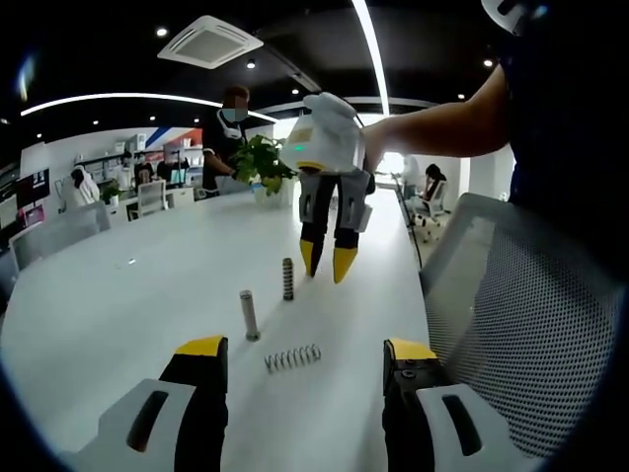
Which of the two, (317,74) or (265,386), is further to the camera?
(317,74)

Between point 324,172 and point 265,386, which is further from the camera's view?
point 324,172

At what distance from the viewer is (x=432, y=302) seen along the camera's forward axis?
0.266 metres

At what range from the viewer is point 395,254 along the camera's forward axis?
42.8 centimetres

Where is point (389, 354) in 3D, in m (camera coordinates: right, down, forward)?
(0.038, 0.060, 0.089)

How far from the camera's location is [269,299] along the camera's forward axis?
10.71 inches

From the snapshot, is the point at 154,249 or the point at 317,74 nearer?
the point at 154,249

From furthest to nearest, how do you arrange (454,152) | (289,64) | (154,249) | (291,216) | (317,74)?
1. (317,74)
2. (289,64)
3. (291,216)
4. (154,249)
5. (454,152)

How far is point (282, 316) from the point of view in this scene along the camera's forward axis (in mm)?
240

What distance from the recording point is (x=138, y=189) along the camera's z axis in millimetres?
1927

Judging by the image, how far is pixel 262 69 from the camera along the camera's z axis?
9.671 ft

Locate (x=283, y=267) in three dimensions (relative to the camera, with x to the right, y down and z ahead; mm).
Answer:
(-37, 38, 252)

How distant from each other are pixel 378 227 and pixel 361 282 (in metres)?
0.344

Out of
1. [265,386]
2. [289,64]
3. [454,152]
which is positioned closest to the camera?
[265,386]

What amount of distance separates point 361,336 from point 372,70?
4466 mm

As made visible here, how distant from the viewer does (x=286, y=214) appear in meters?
0.776

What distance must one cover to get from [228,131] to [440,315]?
1533 millimetres

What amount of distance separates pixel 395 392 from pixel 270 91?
5243 millimetres

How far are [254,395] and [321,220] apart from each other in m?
0.202

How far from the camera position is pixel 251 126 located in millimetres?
5171

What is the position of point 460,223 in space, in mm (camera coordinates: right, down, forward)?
(236, -22, 279)

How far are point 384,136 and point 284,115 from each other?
226.27 inches

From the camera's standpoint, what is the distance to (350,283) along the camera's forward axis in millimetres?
315
